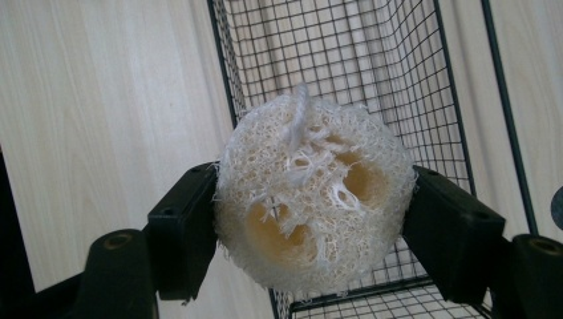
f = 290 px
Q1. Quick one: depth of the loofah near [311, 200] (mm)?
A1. 70

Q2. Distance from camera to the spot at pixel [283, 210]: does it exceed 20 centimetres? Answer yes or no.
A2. no

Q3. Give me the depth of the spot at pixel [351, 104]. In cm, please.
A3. 26.6

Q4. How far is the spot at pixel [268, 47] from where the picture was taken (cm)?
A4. 26.7

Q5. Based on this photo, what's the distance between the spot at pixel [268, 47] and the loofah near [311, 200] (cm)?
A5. 22.8

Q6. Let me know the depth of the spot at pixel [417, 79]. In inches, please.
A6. 10.3

